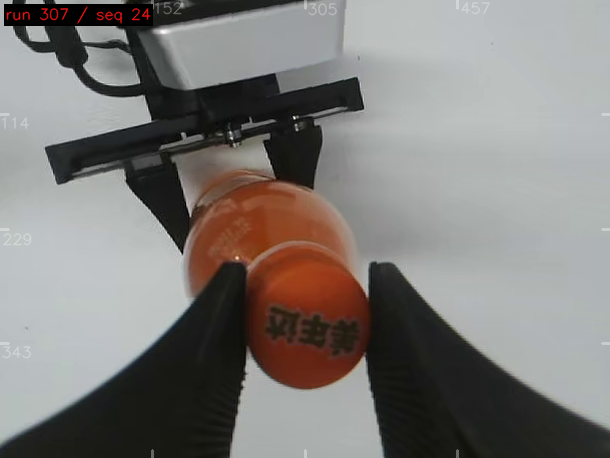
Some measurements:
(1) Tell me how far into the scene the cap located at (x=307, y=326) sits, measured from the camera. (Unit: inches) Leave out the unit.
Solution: 4.2
